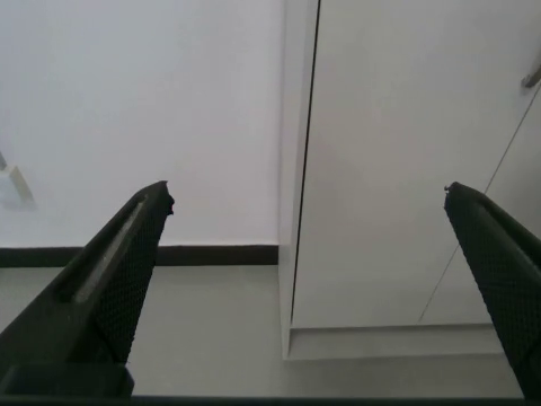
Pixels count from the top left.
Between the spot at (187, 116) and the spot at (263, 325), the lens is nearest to the spot at (187, 116).
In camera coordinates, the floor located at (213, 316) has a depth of sixty-six centimetres.
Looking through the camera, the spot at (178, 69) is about forty-nine centimetres away.
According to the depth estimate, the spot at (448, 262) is forty-four centimetres from the camera.
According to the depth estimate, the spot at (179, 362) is sixty centimetres from the camera.
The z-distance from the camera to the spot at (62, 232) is sixty-six centimetres.
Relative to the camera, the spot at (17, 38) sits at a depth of forty-six centimetres.
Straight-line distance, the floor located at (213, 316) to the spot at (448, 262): forty-one centimetres.
